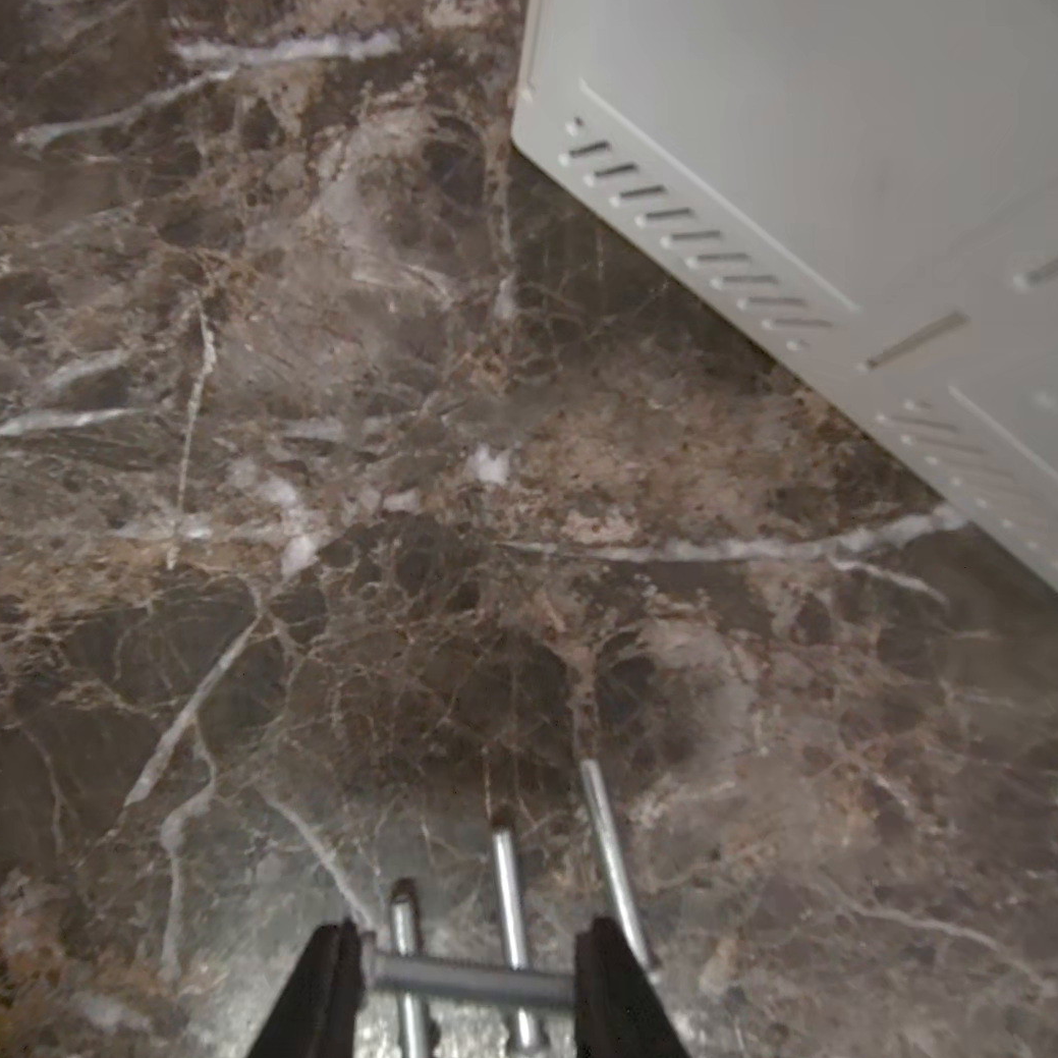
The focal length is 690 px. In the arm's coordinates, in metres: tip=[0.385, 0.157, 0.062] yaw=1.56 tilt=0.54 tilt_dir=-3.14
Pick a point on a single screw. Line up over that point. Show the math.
Single screw: pixel (471, 984)
Where the gripper would land: (457, 853)
Offset right in the image ≈ 0.003 m
Offset up in the image ≈ -0.025 m
Image right, in the arm's axes = (cos(yaw), sin(yaw)) = (cos(1.56), sin(1.56)) = (0.011, 1.000)
Image up, in the arm's axes = (-sin(yaw), cos(yaw)) = (-1.000, 0.011)
Move = offset right * image right + offset up * image up = 0.003 * (0.011, 1.000) + (-0.025) * (-1.000, 0.011) = (0.025, 0.003) m
Target = tip + move = (0.385, 0.157) + (0.025, 0.003) = (0.410, 0.160) m
Distance to move = sqrt(0.025^2 + 0.003^2) = 0.025 m
Lined up to begin with (within 0.02 m)? 0.025 >= 0.02, so no
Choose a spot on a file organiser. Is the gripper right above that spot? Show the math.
File organiser: pixel (1017, 226)
Where the gripper would land: (457, 853)
Offset right in the image ≈ 0.071 m
Offset up in the image ≈ 0.092 m
Image right, in the arm's axes = (cos(yaw), sin(yaw)) = (cos(1.56), sin(1.56)) = (0.011, 1.000)
Image up, in the arm's axes = (-sin(yaw), cos(yaw)) = (-1.000, 0.011)
Move = offset right * image right + offset up * image up = 0.071 * (0.011, 1.000) + 0.092 * (-1.000, 0.011) = (-0.091, 0.072) m
Target = tip + move = (0.385, 0.157) + (-0.091, 0.072) = (0.294, 0.229) m
Distance to move = sqrt((-0.091)^2 + 0.072^2) = 0.116 m
Lined up (within 0.02 m)? 0.116 >= 0.02, so no
